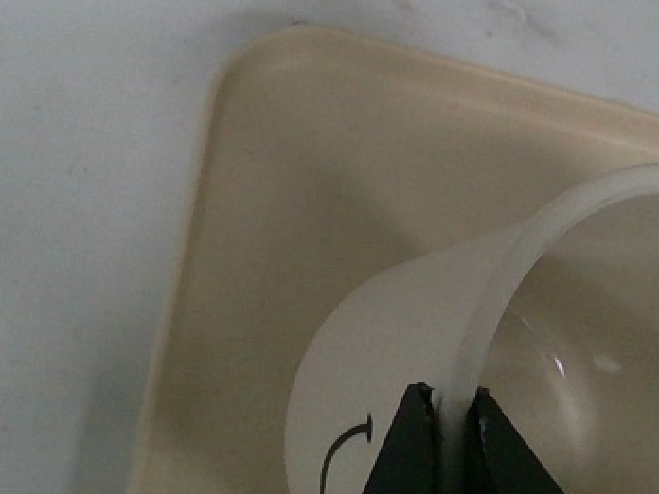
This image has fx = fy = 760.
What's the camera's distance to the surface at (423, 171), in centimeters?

23.1

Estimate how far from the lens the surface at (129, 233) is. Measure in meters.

0.203

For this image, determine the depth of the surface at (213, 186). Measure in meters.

0.211

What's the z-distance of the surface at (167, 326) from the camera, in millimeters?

196

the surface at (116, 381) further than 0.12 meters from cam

Yes

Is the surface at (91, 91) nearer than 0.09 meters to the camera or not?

No

